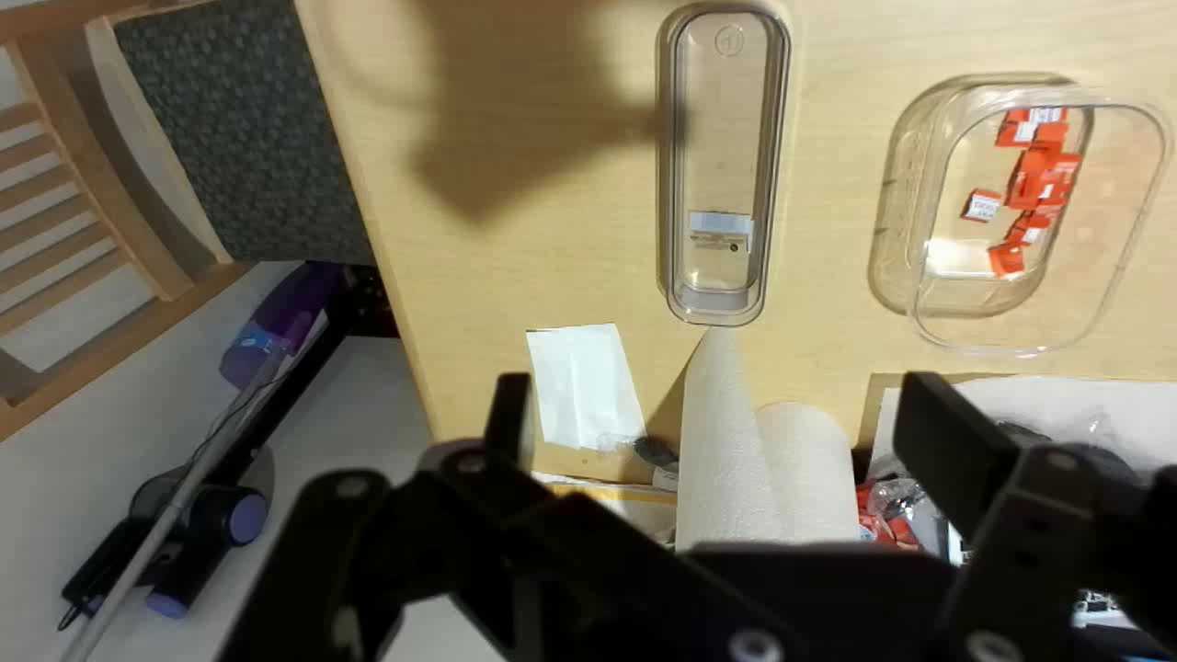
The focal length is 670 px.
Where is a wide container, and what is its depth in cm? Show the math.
Pixel: (979, 160)
Edge pixels: (965, 351), (1053, 75)
Apparent span = √((1053 - 965)² + (351 - 75)²) = 290 px
Real span ≈ 23.0 cm
Distance = focal length × real span / apparent span = 670 × 23.0 / 290 = 53.1 cm
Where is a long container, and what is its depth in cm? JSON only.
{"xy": [726, 156], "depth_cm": 54.6}
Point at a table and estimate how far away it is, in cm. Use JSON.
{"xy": [588, 268], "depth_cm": 63.4}
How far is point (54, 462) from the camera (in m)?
1.27
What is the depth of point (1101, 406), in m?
0.59
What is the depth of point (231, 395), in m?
1.74
